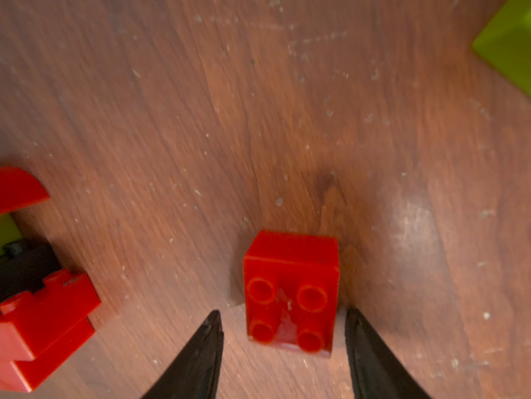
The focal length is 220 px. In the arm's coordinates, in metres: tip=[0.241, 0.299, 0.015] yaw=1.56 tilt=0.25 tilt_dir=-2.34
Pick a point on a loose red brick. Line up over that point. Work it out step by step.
Loose red brick: pixel (290, 290)
Going straight down, the gripper lands at: (287, 323)
Offset right in the image: about 0.003 m
Offset up in the image: about 0.023 m
Image right, in the arm's axes = (cos(yaw), sin(yaw)) = (cos(1.56), sin(1.56)) = (0.011, 1.000)
Image up, in the arm's axes = (-sin(yaw), cos(yaw)) = (-1.000, 0.011)
Move = offset right * image right + offset up * image up = 0.003 * (0.011, 1.000) + 0.023 * (-1.000, 0.011) = (-0.023, 0.003) m
New position = tip + move = (0.241, 0.299) + (-0.023, 0.003) = (0.218, 0.302) m
Distance to move = sqrt((-0.023)^2 + 0.003^2) = 0.023 m
Lined up to begin with (within 0.02 m)? 0.023 >= 0.02, so no
